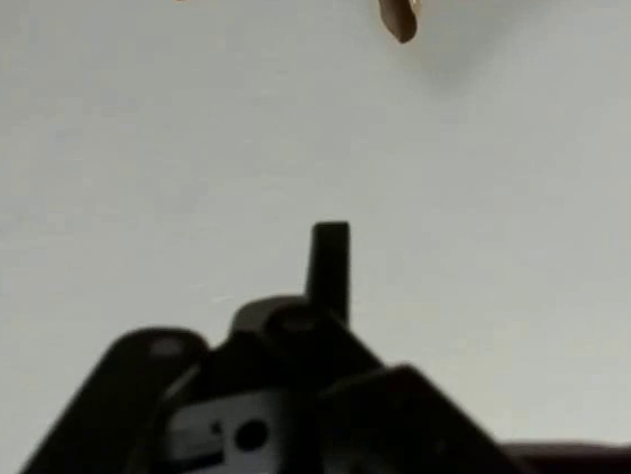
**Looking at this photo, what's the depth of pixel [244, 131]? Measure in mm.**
Looks like 534 mm.

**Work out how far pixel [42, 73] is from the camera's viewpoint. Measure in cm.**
About 51.4 cm from the camera.

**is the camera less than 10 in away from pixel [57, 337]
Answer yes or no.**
no

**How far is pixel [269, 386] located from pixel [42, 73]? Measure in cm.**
My estimate is 44.7 cm.

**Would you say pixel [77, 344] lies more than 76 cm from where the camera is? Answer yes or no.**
no

